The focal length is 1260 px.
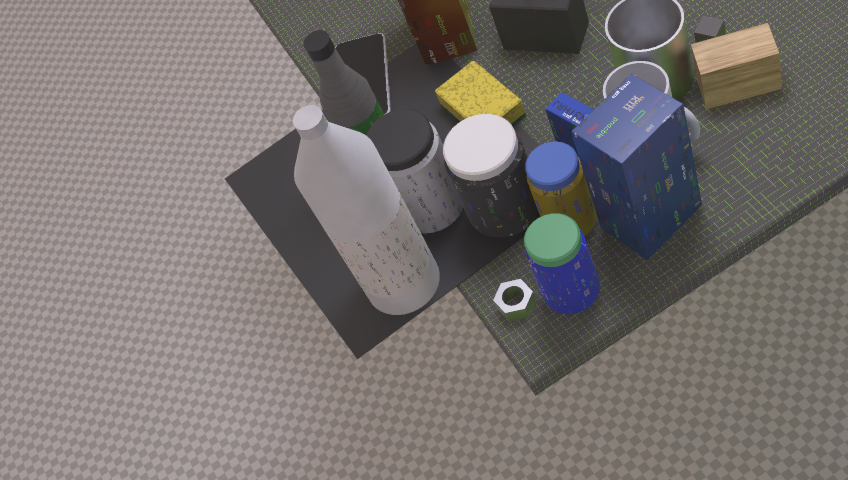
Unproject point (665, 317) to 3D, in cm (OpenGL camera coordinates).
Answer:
(40.7, -13.1, -212.8)

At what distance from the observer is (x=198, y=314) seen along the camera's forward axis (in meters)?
2.411

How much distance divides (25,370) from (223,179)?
540 millimetres

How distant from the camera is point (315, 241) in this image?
4.980 feet

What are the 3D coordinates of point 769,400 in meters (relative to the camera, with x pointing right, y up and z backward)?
(0.547, -0.254, -1.998)

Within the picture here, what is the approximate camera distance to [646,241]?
1.350 m

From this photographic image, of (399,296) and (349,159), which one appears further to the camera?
(399,296)

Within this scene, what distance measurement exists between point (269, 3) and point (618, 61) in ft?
1.846

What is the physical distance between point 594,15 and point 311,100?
44.61 inches

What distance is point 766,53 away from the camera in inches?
55.16

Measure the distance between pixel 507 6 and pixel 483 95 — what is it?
0.365 feet

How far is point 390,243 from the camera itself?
132.0 centimetres

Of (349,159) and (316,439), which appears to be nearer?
(349,159)

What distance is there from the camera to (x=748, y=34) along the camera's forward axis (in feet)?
4.667

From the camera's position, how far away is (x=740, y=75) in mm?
1420

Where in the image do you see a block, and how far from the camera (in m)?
(709, 29), 1.489 m

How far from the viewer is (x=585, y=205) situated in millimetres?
1372

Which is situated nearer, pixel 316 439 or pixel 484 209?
pixel 484 209
